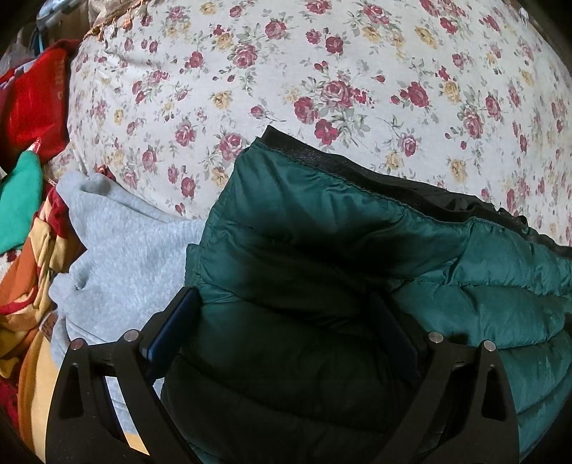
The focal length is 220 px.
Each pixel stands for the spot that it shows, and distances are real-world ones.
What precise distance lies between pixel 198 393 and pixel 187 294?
5.2cm

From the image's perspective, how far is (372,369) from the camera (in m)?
0.090

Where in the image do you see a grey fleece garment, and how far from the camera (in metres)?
[118,257], 0.171 metres

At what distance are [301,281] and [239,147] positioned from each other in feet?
0.485

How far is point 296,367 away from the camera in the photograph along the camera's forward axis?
0.304ft

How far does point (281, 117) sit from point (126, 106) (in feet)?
0.776

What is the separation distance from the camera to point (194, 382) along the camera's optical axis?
0.278 feet

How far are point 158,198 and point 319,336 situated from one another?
22.4 centimetres

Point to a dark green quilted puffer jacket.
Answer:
(321, 250)

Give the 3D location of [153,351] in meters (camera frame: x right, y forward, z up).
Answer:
(-0.048, 0.062, -0.044)

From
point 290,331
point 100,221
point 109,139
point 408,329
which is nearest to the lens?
point 408,329

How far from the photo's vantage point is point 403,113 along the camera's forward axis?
160 mm

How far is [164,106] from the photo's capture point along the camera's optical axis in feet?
0.694

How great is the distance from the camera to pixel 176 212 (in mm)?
227

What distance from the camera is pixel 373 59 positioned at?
14.8 cm

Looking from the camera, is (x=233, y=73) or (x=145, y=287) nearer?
(x=145, y=287)

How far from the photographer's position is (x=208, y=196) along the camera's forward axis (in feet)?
0.700

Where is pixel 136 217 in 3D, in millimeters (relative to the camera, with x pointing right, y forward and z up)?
(-151, 190, 17)

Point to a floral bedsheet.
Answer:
[286,71]

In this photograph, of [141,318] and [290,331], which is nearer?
[290,331]
